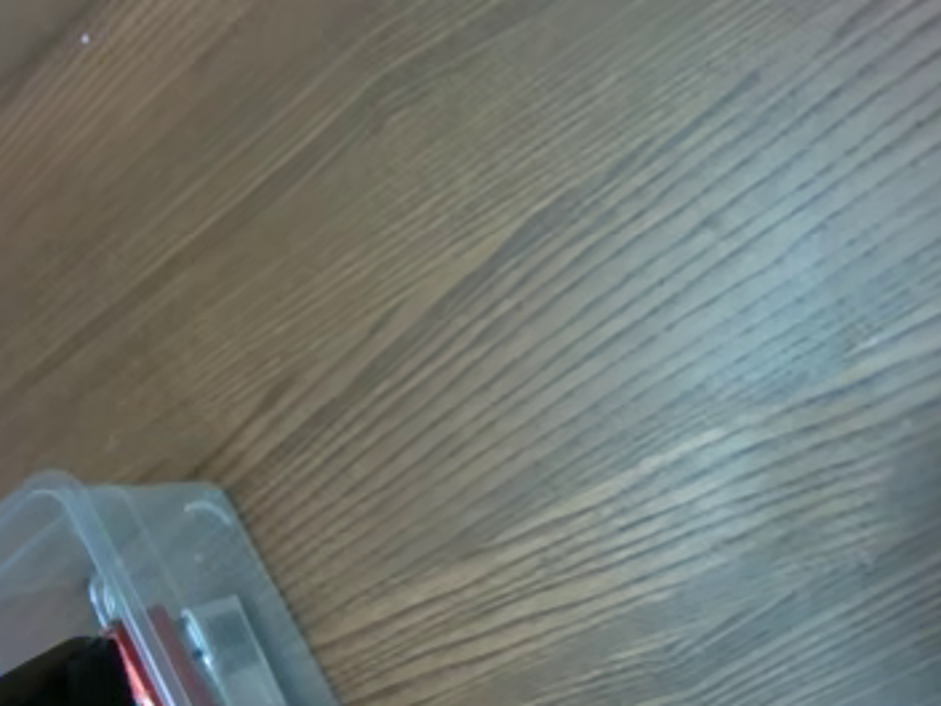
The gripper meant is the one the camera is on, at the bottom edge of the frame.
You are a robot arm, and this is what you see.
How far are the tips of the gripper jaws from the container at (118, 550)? ~0.324 metres.
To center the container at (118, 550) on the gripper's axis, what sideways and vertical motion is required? Left 0.175 metres; down 0.150 metres.
